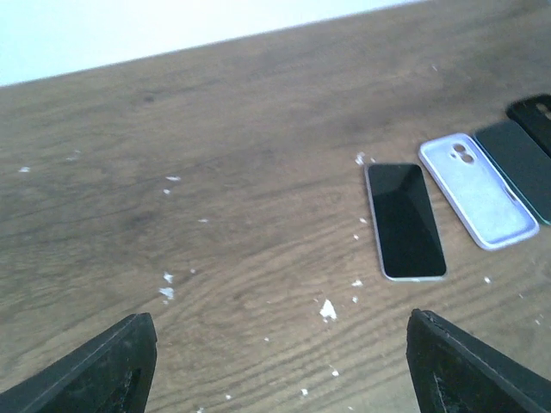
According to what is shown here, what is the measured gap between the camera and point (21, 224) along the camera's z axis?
1.234 feet

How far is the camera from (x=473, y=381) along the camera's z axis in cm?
6.4

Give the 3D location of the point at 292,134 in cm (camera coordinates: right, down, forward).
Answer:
(1.8, -9.9, 44.9)

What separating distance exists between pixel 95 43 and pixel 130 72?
5.8 cm

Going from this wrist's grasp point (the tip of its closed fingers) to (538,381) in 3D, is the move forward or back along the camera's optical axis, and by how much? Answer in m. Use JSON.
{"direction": "back", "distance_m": 0.038}

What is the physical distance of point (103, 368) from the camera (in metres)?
0.07

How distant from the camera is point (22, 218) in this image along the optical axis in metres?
0.38

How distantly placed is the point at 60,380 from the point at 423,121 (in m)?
0.50

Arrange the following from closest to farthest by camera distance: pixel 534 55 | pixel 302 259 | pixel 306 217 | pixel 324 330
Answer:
pixel 324 330
pixel 302 259
pixel 306 217
pixel 534 55

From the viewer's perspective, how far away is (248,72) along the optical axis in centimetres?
50.5

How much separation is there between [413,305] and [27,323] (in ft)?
1.26

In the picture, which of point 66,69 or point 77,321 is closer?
point 77,321

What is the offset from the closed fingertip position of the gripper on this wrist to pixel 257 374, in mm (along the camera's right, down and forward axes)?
(-20, 118, 215)

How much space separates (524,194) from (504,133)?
0.312 ft

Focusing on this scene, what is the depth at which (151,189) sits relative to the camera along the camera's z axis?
40.2 centimetres

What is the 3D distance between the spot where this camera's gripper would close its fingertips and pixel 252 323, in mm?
251

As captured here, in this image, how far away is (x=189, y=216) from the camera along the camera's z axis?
0.39 meters

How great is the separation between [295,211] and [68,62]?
40.2 cm

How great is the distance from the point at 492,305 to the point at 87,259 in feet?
1.41

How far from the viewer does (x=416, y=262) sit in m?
0.36

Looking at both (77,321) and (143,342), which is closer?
(143,342)

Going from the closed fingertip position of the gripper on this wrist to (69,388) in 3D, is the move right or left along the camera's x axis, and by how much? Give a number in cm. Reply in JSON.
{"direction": "left", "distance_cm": 3.7}

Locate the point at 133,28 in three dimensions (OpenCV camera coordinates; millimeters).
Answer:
(-208, -259, 478)

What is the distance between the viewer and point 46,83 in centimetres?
48.5

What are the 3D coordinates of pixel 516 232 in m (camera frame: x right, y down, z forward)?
(0.272, 0.027, 0.383)

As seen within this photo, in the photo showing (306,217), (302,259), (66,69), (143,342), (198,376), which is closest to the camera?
(143,342)

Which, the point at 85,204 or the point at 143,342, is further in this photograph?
the point at 85,204
